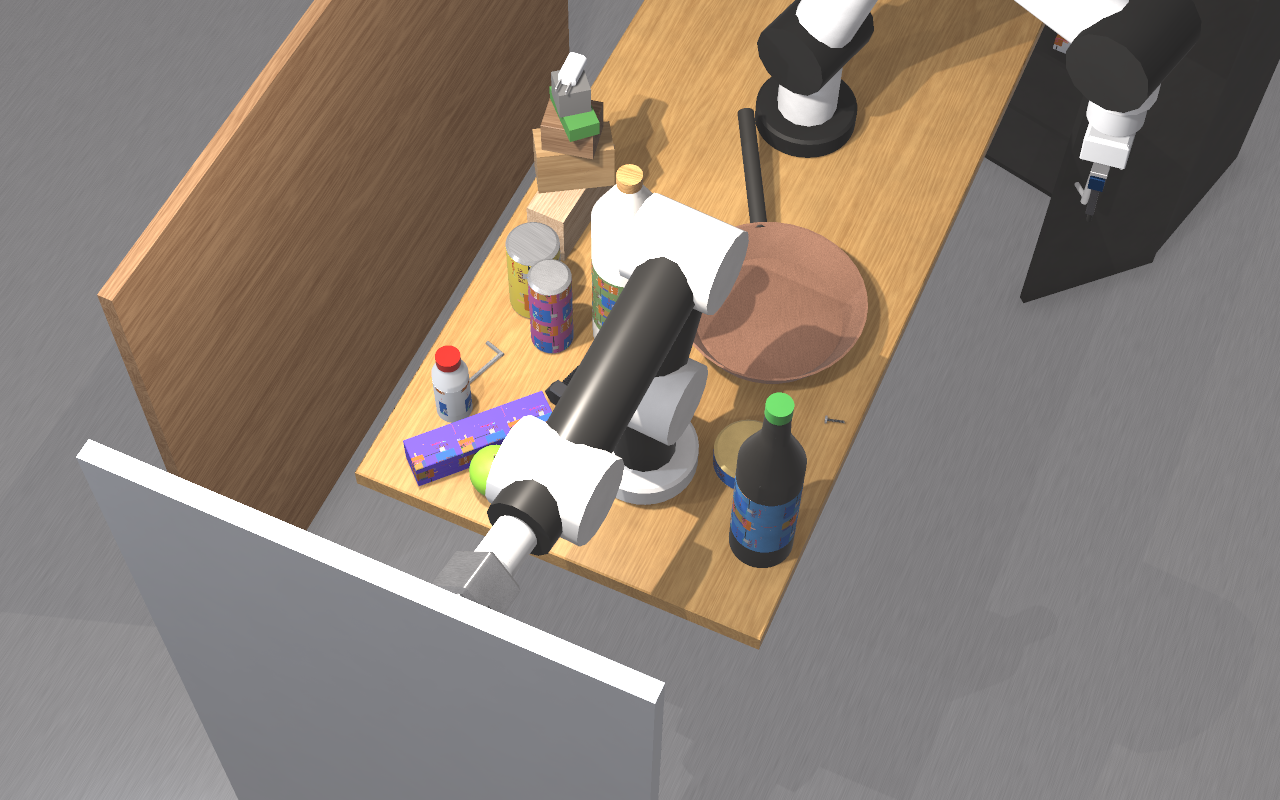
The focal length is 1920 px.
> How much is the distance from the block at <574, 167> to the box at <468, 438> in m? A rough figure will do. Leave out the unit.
0.4
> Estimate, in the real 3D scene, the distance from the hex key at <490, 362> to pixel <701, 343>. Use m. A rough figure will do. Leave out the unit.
0.3
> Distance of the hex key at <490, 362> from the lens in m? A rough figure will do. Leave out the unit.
2.4
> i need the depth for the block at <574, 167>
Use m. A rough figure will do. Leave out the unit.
2.4
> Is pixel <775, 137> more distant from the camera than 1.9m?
Yes
